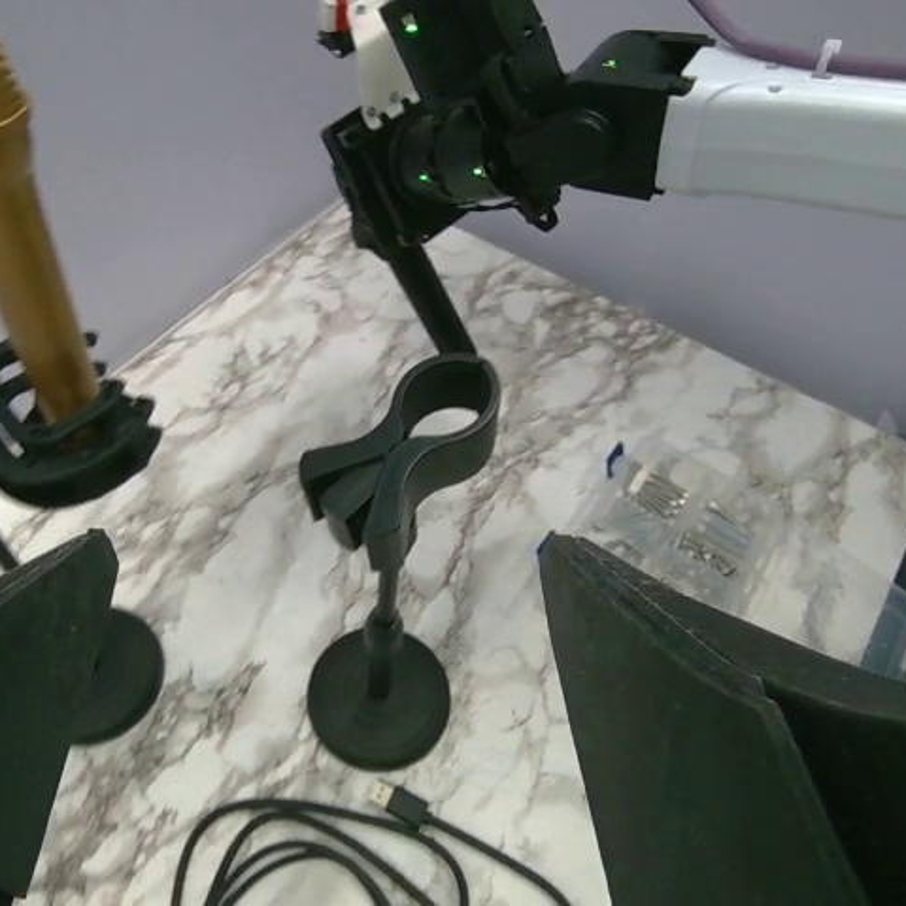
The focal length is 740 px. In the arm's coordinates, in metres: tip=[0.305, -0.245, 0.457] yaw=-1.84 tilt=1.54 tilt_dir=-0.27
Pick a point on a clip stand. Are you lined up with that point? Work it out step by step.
Clip stand: at (378, 687)
Going straight down, the gripper lands at: (350, 892)
Offset right in the picture ≈ 0.019 m
Offset up in the picture ≈ 0.124 m
Picture right, in the arm's axes = (cos(yaw), sin(yaw)) = (cos(-1.84), sin(-1.84)) = (-0.266, -0.964)
Picture up, in the arm's axes = (-sin(yaw), cos(yaw)) = (0.964, -0.266)
Move = offset right × picture right + offset up × picture up = 0.019 × (-0.266, -0.964) + 0.124 × (0.964, -0.266) = (0.114, -0.051) m
Goal = tip + move = (0.305, -0.245) + (0.114, -0.051) = (0.419, -0.296) m
Distance to move = √(0.114² + (-0.051)²) = 0.125 m
Lined up (within 0.02 m)? 0.125 ≥ 0.02, so no
